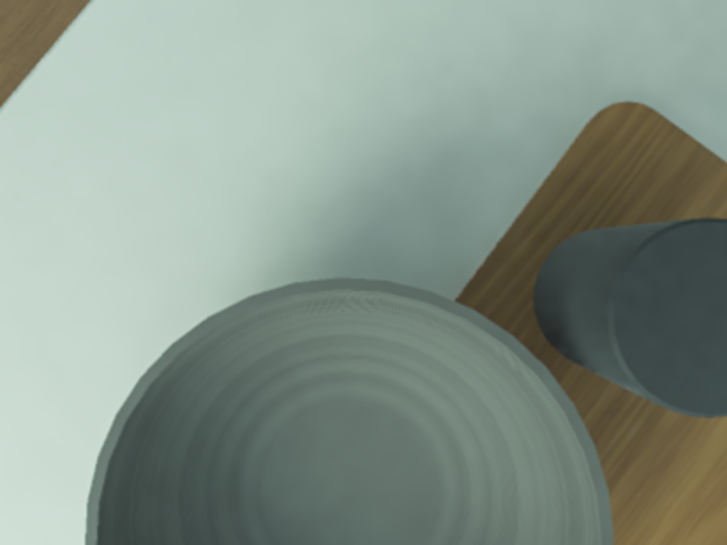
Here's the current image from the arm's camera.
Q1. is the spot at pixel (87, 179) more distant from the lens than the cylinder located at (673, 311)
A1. Yes

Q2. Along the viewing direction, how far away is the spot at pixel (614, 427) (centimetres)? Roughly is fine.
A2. 22

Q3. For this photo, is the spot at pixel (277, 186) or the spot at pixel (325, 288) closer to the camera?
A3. spot at pixel (325, 288)

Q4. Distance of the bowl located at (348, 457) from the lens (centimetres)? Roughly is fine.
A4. 22

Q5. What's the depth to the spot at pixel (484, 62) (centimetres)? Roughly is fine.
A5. 22

